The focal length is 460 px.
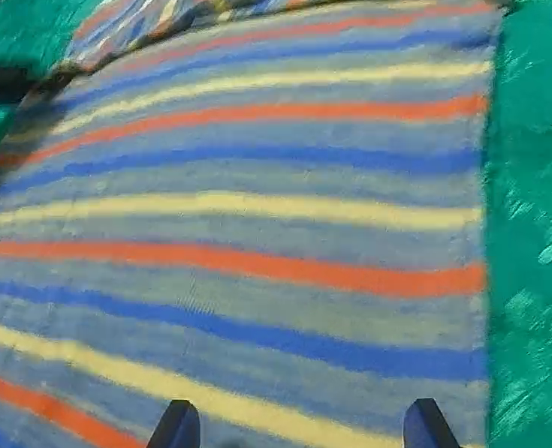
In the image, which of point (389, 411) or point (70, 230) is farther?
point (70, 230)

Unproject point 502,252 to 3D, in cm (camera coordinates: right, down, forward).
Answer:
(8.0, 0.8, 15.2)

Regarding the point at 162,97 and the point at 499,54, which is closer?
the point at 499,54

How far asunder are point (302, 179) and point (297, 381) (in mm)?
88

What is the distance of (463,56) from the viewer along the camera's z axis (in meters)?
0.209

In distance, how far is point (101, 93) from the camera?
12.96 inches

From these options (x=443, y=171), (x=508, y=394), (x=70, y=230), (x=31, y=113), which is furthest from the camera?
(x=31, y=113)

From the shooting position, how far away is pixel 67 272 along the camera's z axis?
222 mm

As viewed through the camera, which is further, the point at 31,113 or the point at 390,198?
the point at 31,113

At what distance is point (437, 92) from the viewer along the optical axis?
0.200 meters

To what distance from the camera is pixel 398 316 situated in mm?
147

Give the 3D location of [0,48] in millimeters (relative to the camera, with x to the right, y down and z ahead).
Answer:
(-481, -325, 673)

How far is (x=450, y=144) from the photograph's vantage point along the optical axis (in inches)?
7.13

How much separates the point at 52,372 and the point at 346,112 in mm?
181

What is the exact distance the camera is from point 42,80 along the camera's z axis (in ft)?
1.238

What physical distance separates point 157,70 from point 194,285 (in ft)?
0.633

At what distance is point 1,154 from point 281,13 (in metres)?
0.253

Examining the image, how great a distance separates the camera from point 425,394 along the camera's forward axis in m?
0.128

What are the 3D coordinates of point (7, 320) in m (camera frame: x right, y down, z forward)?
(-0.148, 0.047, 0.221)

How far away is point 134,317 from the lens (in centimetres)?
18.6

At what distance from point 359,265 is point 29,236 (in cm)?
20.3

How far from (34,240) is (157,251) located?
0.102 meters

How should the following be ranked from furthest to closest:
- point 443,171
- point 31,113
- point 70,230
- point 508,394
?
point 31,113 → point 70,230 → point 443,171 → point 508,394
